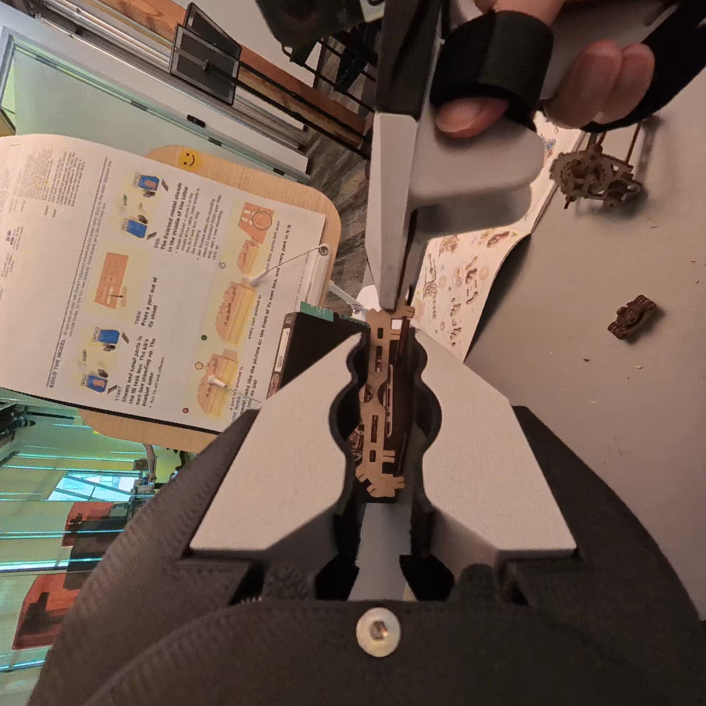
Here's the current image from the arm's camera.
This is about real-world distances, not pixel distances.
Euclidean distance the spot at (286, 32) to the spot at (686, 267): 0.276 m
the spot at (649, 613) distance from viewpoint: 0.049 m
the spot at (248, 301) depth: 0.465 m
